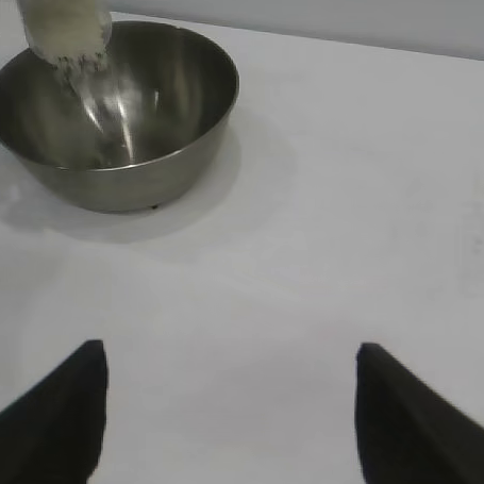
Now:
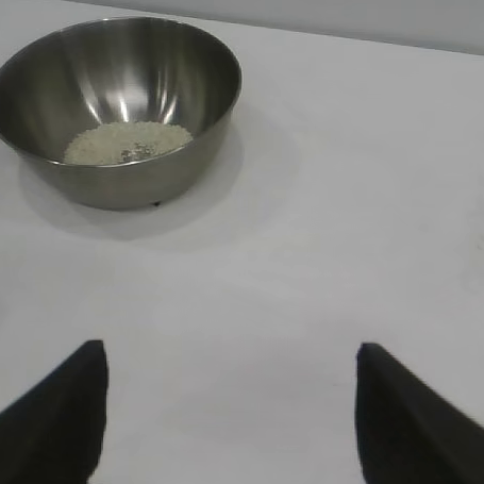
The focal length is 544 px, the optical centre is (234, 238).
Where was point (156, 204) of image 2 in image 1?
[154, 207]
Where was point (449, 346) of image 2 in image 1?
[447, 347]
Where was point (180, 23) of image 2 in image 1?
[178, 28]
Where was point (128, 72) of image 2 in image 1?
[126, 78]
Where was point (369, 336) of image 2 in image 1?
[366, 337]
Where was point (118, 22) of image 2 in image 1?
[117, 27]
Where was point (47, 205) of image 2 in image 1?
[45, 209]
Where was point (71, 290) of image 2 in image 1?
[69, 294]
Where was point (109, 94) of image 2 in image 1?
[107, 99]
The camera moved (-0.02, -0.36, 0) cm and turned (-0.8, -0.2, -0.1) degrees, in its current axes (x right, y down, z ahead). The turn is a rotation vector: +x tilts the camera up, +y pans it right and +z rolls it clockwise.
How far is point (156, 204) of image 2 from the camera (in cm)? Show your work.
Match in image 1: (154, 207)
Lens distortion: small
Without the rotation = (154, 207) rotated by (0.8, 0.2, 0.1) degrees = (156, 199)
Parallax in y = 199 − 204 = -5 px, too small to triangulate
Depth ≈ 48.2 cm
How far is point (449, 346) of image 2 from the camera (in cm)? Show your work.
Match in image 1: (447, 347)
Lens distortion: small
Without the rotation = (447, 347) rotated by (0.8, 0.2, 0.1) degrees = (448, 340)
Parallax in y = 340 − 346 = -6 px, too small to triangulate
Depth ≈ 37.9 cm
